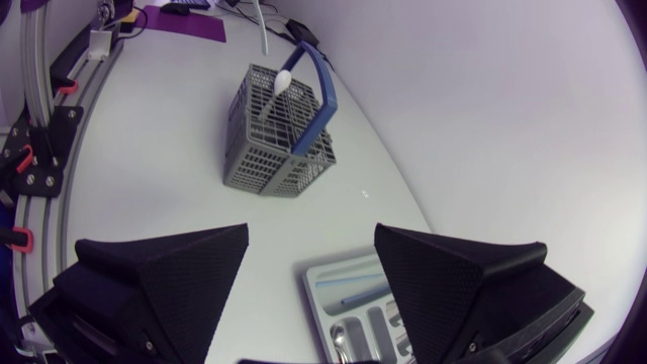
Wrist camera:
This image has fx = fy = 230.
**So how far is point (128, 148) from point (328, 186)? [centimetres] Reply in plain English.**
The estimated distance from point (328, 186) to point (128, 148) is 40.5 centimetres.

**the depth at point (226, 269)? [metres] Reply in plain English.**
From the viewpoint of this photo, point (226, 269) is 0.079 metres away.

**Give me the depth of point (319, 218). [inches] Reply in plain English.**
The z-distance from the camera to point (319, 218) is 17.1 inches.

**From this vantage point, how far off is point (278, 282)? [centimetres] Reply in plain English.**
In camera coordinates, point (278, 282) has a depth of 30.9 centimetres.

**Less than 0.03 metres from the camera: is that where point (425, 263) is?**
no

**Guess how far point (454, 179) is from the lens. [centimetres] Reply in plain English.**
Along the camera's viewing axis, point (454, 179) is 63.5 centimetres out.

